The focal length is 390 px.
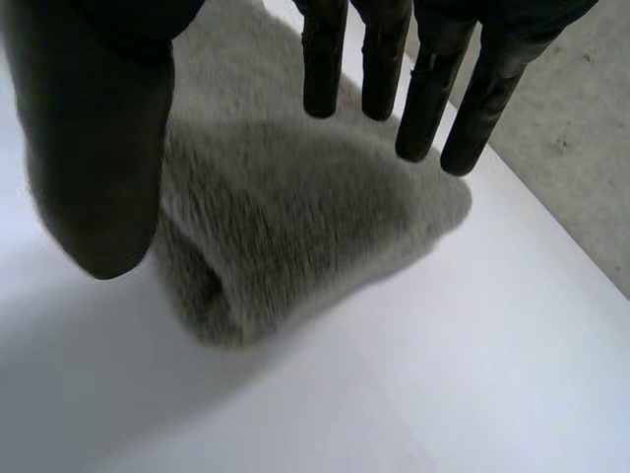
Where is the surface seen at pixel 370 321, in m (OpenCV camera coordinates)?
(0.031, 0.046, 0.204)

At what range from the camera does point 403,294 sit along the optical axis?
0.236 metres

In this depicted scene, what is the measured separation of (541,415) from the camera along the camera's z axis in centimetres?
24.9

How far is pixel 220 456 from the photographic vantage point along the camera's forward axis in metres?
0.127

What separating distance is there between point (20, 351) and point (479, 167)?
516 millimetres

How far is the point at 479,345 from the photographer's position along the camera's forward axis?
0.824 feet

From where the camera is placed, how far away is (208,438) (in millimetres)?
128

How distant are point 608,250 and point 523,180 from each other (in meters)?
0.156

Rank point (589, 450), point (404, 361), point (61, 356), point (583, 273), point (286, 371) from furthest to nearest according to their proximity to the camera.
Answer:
point (583, 273)
point (589, 450)
point (404, 361)
point (286, 371)
point (61, 356)

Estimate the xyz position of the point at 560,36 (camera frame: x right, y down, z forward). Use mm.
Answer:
(353, -278, 544)

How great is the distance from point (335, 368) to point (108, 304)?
9.6cm

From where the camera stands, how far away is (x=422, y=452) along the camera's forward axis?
176mm

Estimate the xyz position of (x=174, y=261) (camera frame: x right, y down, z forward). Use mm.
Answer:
(-55, 11, 156)

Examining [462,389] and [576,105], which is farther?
[576,105]

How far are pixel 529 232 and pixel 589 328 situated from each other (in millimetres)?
125

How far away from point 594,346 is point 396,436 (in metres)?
0.304

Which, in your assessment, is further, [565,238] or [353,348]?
[565,238]

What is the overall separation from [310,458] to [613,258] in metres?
0.610

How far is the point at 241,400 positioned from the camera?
0.141 meters

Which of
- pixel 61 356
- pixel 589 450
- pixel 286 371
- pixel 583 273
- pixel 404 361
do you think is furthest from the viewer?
pixel 583 273

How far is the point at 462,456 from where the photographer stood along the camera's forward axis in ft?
0.618

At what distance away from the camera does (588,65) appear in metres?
0.533

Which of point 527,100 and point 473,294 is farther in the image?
point 527,100
